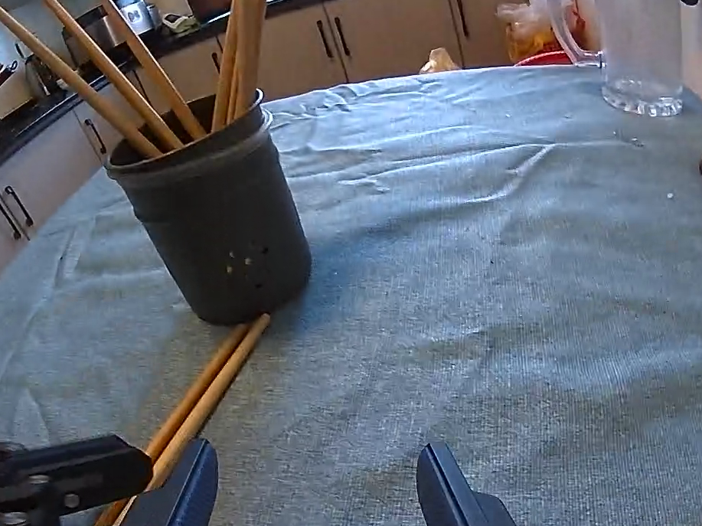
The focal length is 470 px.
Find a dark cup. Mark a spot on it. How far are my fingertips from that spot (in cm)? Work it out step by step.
Where the fingertips would meet: pixel (318, 458), depth ~ 12.9 cm
Dark cup: pixel (214, 208), depth ~ 19.5 cm
Ahead = object depth - fingertip depth = 19.5 - 12.9 = 6.6 cm
Right of the fingertips ~ -4.4 cm
Down from the fingertips ~ -8.8 cm
Straight-line distance = sqrt(ahead**2 + right**2 + down**2) = sqrt(6.6**2 + (-4.4)**2 + (-8.8)**2) = 11.8 cm
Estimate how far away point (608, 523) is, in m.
0.12
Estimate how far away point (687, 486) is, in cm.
11.6
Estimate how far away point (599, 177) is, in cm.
24.4
